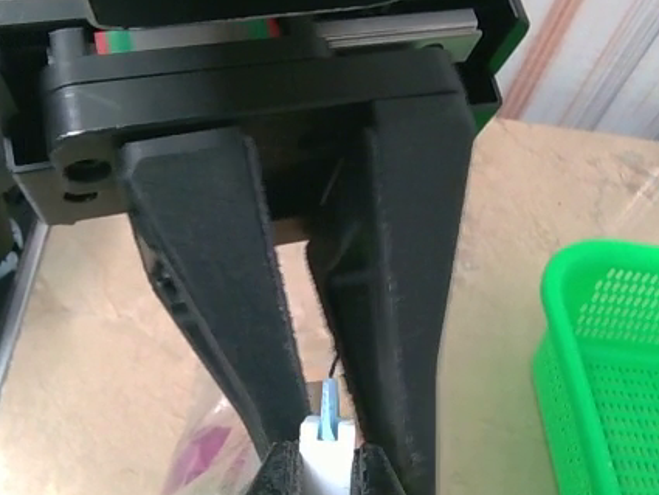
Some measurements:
is the spot at pixel <120, 444> nearer to camera compared to the spot at pixel <489, 30>
Answer:
nope
How far off is the spot at pixel <199, 110> from whoever took this picture in metres? A rough figure will do.
Answer:
The camera is 0.10 m from the spot at pixel <199, 110>.
Let me know how far beyond the spot at pixel <382, 186> the spot at pixel <507, 171> sits along the viewing direction. (in metres) A rough figure will do.
Answer:
Roughly 0.54 m.
Give the depth of the spot at pixel <101, 269> relative to the camera. (in metres) A rough figure will do.
Answer:
0.47 m.
depth of the spot at pixel <267, 366>
(in metres) A rough figure will do.
Answer:
It's 0.10 m away.
Straight-line distance, the spot at pixel <507, 171> to the spot at pixel <101, 269> in metres? A rough figure will do.
Answer:
Somewhere around 0.41 m.
